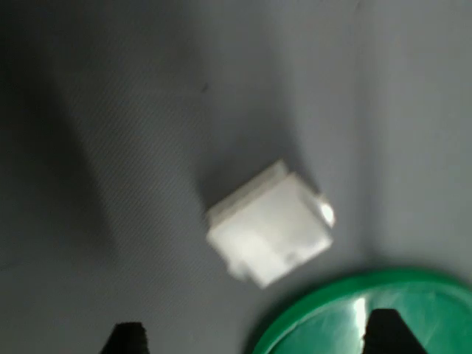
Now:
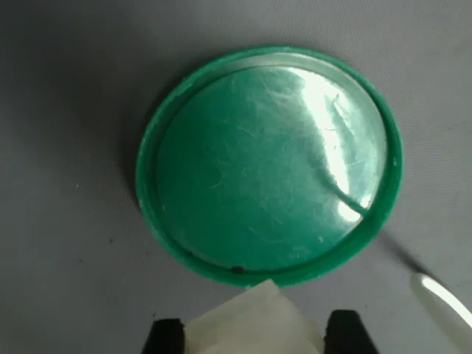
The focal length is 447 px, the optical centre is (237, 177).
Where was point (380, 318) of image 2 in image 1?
out of view
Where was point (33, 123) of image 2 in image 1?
[186, 275]
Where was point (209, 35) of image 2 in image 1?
[387, 249]
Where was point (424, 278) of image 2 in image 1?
out of view
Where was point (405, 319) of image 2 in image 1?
out of view
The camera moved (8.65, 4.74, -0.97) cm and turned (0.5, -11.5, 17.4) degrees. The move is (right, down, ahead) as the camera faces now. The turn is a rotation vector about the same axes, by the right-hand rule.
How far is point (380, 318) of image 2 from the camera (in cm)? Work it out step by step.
Same point in image 1: out of view, so can't triangulate
Depth by eye ≈ 18.9 cm
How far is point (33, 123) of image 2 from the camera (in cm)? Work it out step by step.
Same point in image 1: (186, 275)
Lens distortion: small
With the camera's turn undone = (186, 275) rotated by (-0.5, 11.5, -17.4) degrees = (307, 277)
Disparity in x = 307 - 33 = 274 px
Pixels from centre = 307 - 237 = 70 px
Depth = (focal length × move right - pixels from centre × move ahead) / disparity = (447 × 8.65 - 70 × (-0.97)) / 274 = (3866.55 - (-67.9)) / 274 = 3934.45 / 274 = 14.4 cm
